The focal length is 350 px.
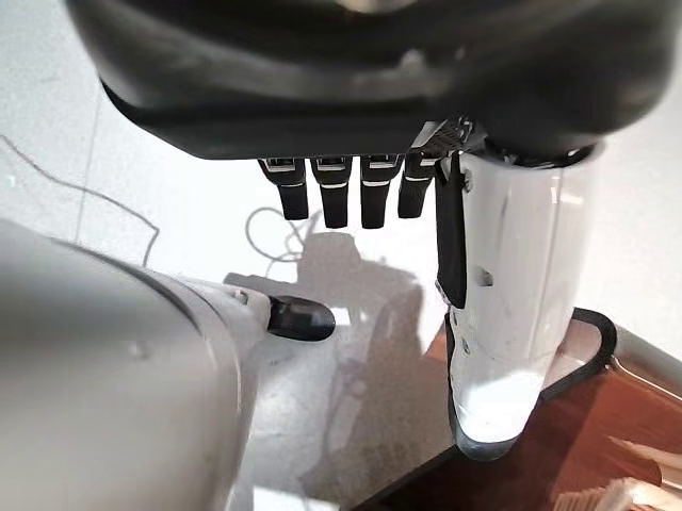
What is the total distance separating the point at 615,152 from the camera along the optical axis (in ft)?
2.185

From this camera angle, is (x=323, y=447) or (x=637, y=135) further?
(x=637, y=135)

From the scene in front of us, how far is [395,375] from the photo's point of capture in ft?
1.765

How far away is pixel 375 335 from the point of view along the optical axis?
1.787ft

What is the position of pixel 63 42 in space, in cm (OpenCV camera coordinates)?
(-49.3, -36.1, 58.9)

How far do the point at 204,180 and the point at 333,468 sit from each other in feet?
1.573

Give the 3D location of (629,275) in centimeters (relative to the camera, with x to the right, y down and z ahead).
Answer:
(50.5, 4.4, 61.9)

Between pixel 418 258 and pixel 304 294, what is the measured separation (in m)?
0.198

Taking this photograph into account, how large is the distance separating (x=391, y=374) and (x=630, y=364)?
1.177 ft

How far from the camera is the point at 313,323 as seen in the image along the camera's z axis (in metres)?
0.496

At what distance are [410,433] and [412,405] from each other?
0.135 ft

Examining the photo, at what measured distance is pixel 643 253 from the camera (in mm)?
630

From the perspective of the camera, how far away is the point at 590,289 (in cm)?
60.7

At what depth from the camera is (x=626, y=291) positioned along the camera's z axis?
61.3 cm

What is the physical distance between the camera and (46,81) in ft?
1.883

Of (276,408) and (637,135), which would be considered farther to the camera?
(637,135)

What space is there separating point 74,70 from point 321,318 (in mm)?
593

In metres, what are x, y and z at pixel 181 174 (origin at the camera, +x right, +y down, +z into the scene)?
(-0.266, -0.122, 0.546)

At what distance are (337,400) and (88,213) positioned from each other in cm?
46.9

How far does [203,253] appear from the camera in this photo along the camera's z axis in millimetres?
529
